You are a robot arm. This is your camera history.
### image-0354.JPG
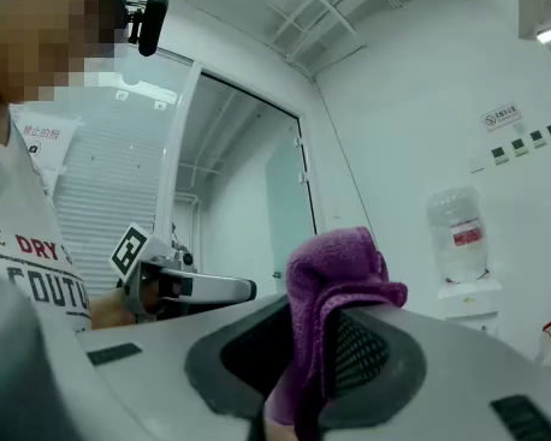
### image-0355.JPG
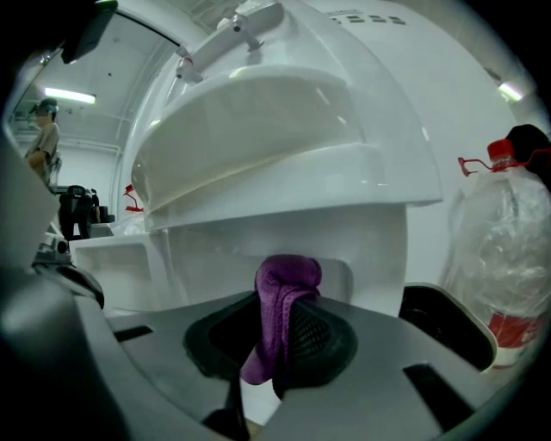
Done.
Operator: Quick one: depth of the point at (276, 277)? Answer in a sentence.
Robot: That's 3.6 in.
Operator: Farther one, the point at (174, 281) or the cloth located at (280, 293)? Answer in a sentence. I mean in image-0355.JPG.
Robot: That's the point at (174, 281).
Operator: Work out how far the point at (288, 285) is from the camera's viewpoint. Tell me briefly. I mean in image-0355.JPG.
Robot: Around 3.5 in.
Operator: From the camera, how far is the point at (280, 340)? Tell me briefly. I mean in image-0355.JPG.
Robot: About 3.3 in.
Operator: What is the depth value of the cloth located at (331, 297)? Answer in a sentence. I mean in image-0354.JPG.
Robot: The depth is 3.3 in.
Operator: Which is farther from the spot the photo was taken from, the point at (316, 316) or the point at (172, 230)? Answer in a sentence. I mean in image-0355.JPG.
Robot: The point at (172, 230) is more distant.
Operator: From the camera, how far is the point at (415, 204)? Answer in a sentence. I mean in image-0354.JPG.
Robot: The point at (415, 204) sits about 34.6 in away.
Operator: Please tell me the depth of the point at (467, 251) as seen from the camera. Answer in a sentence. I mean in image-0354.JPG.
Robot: I'd estimate 20.0 in.
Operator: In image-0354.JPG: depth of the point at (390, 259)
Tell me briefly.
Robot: Depth: 39.9 in.
